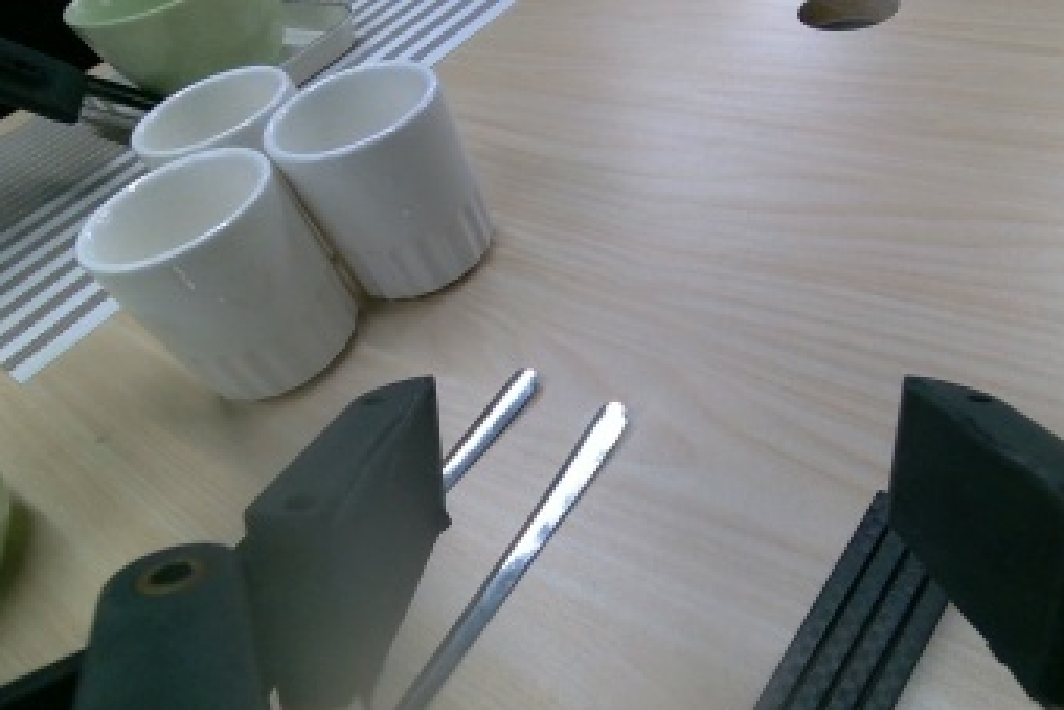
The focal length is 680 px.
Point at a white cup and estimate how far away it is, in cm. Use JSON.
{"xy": [199, 246], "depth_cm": 19.7}
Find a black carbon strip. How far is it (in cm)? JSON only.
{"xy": [823, 708], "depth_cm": 14.6}
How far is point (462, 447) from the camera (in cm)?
21.5
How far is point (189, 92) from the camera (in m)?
0.277
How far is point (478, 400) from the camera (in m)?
0.227
